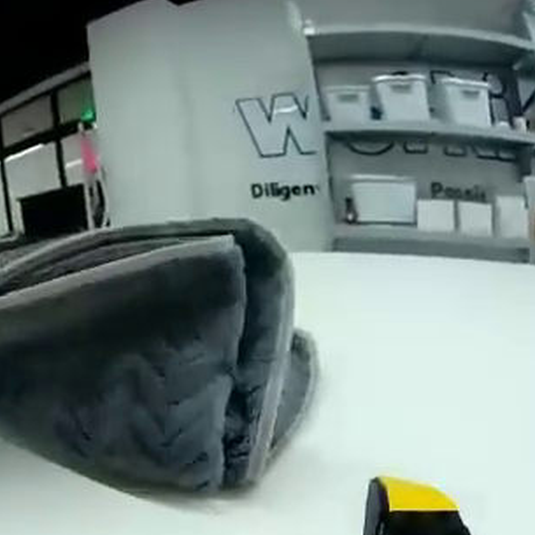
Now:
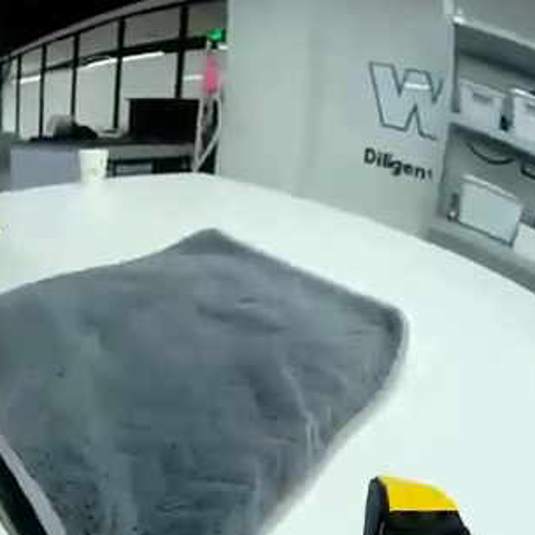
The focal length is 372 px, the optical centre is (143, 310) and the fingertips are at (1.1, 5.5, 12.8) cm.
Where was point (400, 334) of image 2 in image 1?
[307, 355]
